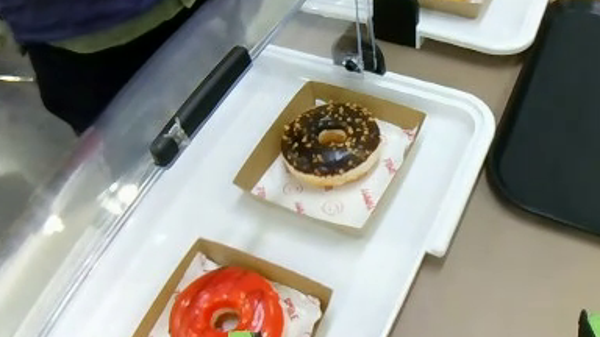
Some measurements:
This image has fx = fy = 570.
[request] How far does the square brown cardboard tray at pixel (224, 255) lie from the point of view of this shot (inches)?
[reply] Approx. 17.9 inches
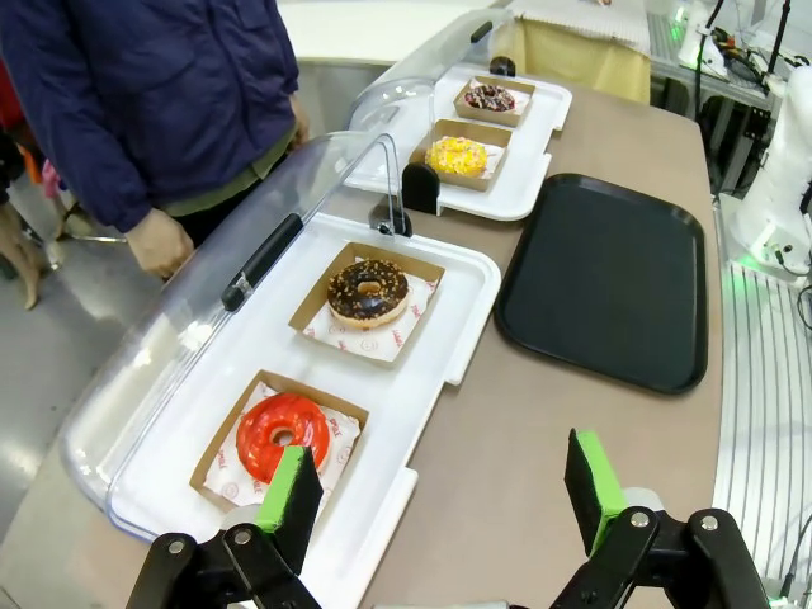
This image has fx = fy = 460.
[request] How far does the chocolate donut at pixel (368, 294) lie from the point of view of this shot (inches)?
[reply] Approx. 20.3 inches
